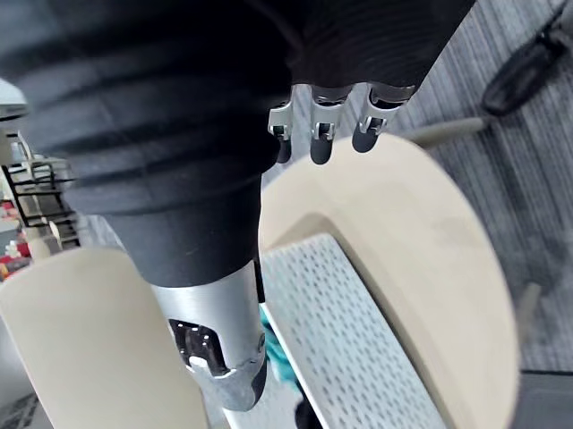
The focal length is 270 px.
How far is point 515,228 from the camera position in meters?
0.560

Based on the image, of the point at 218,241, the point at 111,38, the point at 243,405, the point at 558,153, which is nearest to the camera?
the point at 111,38

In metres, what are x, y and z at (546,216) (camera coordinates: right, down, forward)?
(0.527, -0.013, 0.521)

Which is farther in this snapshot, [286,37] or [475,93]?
[475,93]

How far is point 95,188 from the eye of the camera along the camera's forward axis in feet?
0.180

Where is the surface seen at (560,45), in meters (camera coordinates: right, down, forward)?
(0.487, -0.308, 0.442)

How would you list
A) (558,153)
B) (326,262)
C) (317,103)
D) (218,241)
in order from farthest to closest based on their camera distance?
(558,153) > (326,262) > (317,103) > (218,241)

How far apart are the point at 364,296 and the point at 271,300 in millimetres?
119

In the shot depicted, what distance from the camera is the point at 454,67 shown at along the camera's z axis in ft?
1.833

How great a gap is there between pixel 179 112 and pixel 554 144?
2.293ft

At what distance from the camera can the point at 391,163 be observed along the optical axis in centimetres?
25.9

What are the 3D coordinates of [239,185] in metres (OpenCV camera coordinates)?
(-0.009, -0.009, 0.061)

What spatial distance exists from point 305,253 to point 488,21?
59.7 centimetres

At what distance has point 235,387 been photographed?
3.32 inches

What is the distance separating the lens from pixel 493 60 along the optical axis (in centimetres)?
51.4

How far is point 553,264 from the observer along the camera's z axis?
52.9cm

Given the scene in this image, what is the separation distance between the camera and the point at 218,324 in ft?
0.242

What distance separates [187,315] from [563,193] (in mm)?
707

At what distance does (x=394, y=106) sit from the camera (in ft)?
0.396

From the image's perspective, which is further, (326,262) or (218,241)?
(326,262)

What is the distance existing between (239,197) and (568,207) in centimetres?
70.4

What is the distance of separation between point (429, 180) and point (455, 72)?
1.575 ft

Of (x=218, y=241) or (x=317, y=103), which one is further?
(x=317, y=103)
